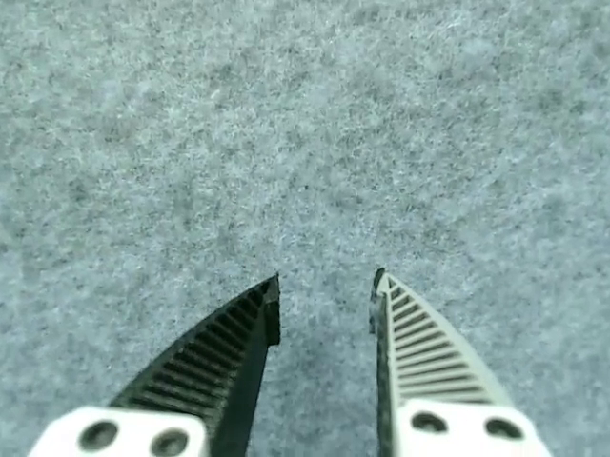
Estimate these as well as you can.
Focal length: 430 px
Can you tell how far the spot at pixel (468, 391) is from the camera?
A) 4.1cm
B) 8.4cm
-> B) 8.4cm
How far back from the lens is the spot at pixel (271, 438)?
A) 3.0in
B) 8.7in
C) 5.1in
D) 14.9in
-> C) 5.1in
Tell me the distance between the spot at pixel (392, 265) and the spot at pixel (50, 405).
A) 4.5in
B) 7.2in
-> A) 4.5in
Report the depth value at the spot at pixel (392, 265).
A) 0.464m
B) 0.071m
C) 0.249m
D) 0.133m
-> D) 0.133m
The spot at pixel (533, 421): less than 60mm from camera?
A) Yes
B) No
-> B) No
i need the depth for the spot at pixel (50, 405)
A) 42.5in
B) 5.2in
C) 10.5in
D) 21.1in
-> B) 5.2in
